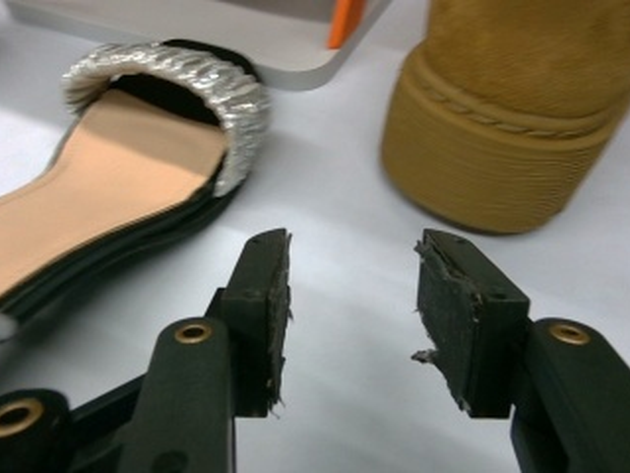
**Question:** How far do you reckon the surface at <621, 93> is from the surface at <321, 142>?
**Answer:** 4.7 inches

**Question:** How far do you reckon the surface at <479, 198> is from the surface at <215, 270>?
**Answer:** 4.0 inches

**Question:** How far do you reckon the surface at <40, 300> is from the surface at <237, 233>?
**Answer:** 2.9 inches

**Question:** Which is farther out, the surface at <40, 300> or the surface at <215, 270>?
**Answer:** The surface at <215, 270>

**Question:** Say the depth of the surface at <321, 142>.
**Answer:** 8.2 inches

